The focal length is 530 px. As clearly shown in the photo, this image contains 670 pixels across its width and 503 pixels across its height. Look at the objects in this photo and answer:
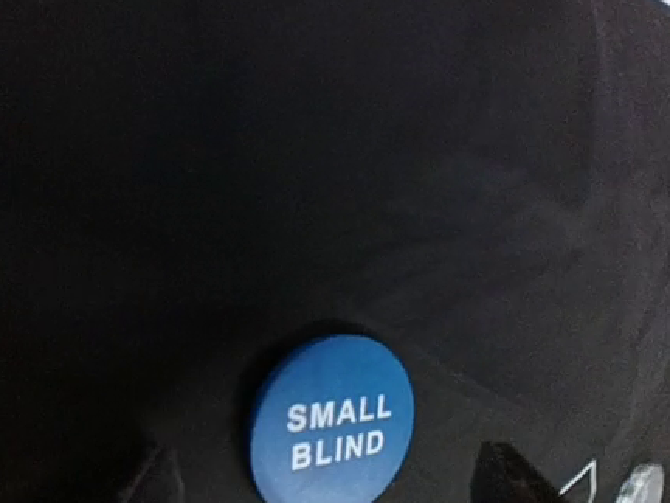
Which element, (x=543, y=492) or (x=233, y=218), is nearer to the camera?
(x=543, y=492)

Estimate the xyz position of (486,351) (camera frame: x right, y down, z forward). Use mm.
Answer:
(47, 32, 160)

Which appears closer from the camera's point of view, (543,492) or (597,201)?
(543,492)

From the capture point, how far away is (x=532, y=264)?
0.175m

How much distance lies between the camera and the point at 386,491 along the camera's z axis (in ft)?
0.448

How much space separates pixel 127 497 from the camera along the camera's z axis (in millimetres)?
76

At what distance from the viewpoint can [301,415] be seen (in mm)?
116

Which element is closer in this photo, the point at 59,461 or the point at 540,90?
the point at 59,461

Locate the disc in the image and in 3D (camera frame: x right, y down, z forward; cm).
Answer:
[331, 429], at (-0.1, 4.2, 12.0)

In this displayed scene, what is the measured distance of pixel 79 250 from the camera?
3.55 inches

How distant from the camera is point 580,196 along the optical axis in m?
0.197

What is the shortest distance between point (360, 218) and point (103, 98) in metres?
0.066

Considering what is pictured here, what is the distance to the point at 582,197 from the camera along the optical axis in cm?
19.8

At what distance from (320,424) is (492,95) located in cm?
11.4

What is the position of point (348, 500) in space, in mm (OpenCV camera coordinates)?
(3, 63, 124)

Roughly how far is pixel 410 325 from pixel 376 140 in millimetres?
49

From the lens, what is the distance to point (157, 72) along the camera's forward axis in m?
0.098

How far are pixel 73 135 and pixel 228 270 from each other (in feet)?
0.137
